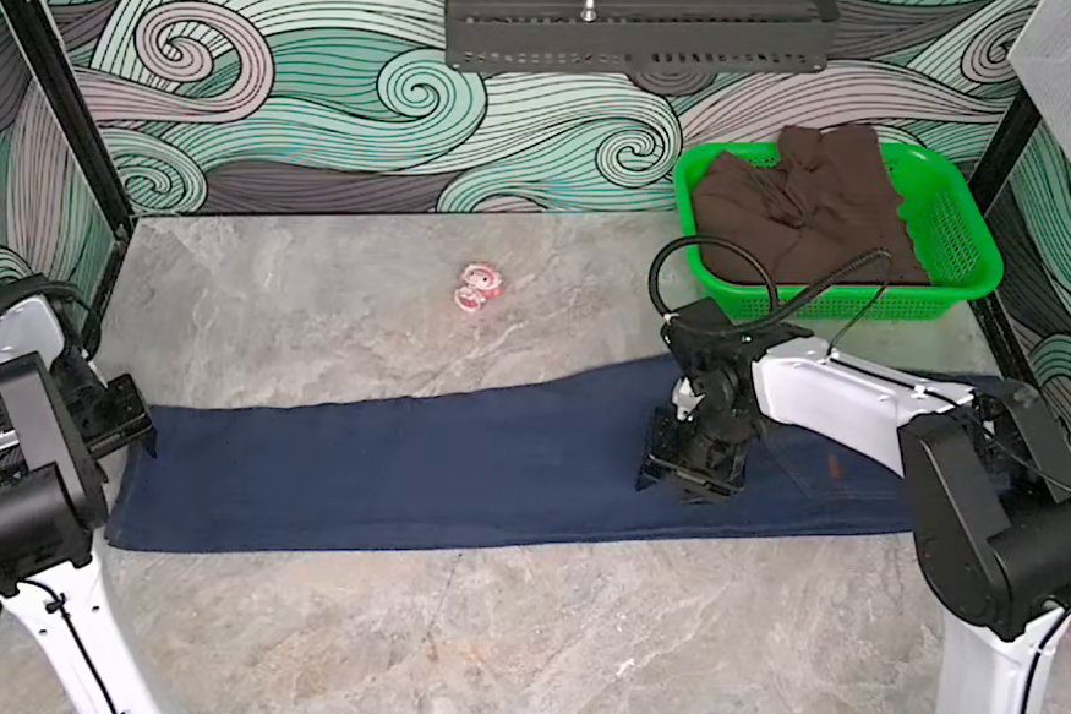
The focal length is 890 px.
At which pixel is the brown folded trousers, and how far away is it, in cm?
(814, 214), 115.7 cm
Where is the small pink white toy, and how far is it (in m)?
(479, 282), 1.134 m
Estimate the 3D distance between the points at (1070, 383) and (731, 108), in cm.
53.2
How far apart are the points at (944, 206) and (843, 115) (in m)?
0.179
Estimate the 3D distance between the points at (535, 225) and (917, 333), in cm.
51.7
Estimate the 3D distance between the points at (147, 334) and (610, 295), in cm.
59.0
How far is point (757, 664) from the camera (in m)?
0.856
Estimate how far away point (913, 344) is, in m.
1.117
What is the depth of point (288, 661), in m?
0.857
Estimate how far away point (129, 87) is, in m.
1.137
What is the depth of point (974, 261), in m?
1.109
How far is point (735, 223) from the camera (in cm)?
115.1
